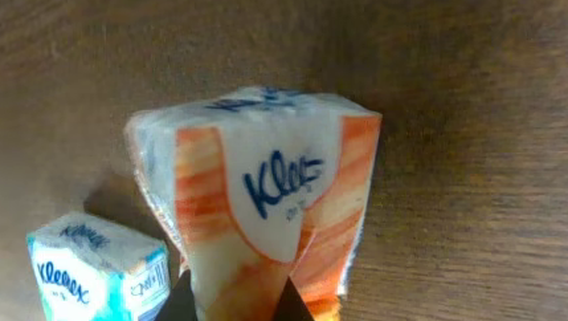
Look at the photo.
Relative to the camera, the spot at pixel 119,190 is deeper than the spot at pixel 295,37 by 0.055 metres.
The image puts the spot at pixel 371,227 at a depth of 0.113 metres.
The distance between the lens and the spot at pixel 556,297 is 0.098 metres.
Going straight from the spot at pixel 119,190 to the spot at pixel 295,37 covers 0.095 metres.
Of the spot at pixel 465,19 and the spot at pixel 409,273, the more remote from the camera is the spot at pixel 409,273.
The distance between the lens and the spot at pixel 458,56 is 0.090 metres.
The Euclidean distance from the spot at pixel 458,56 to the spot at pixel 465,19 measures 0.007 metres.
